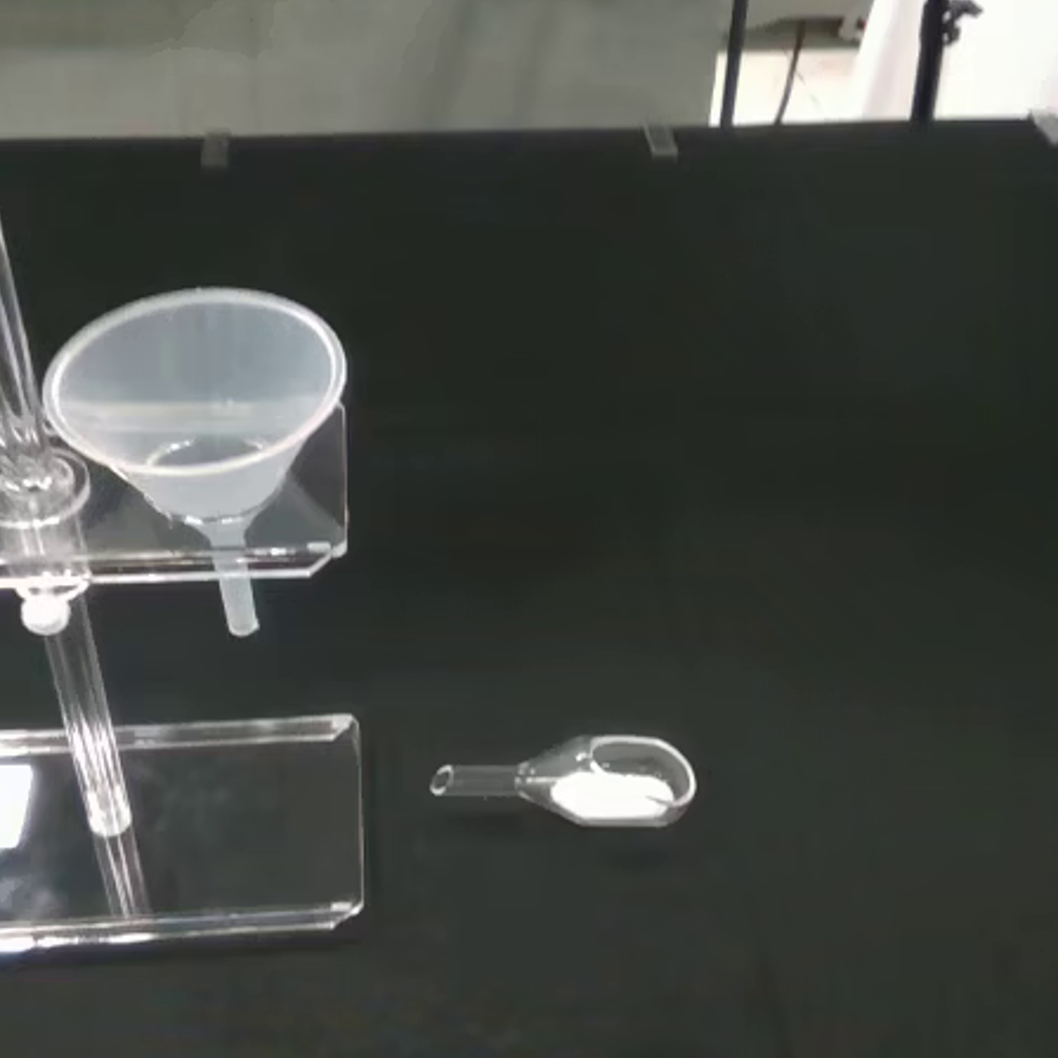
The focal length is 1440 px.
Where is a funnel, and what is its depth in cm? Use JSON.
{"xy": [192, 390], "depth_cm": 47.9}
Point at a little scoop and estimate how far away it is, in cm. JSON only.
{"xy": [596, 780], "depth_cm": 58.6}
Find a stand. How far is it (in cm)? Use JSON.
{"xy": [86, 834], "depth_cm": 57.1}
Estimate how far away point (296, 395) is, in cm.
45.5
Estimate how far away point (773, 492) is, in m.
0.738
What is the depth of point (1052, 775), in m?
0.606
